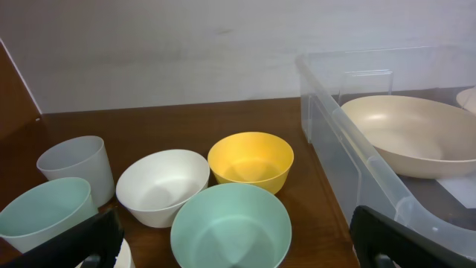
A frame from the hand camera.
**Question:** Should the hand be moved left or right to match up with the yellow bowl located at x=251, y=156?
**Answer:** Right.

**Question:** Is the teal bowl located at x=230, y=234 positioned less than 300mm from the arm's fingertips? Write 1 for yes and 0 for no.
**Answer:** 1

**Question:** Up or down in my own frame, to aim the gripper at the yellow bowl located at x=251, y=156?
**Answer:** Down.

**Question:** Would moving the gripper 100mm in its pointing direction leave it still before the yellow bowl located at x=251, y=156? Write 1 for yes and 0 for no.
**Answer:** 1

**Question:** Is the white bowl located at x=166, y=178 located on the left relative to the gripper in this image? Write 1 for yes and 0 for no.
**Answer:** 1

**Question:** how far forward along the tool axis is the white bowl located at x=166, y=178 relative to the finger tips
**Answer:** 0.228m.

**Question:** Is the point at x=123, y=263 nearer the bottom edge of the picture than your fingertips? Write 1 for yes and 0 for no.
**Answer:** 1.

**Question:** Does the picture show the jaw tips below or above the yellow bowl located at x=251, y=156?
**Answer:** Below.

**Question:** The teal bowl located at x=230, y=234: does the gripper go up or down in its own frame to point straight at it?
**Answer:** Down.

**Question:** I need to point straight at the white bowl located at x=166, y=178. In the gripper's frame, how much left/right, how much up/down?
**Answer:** Left by 0.110m and down by 0.148m.

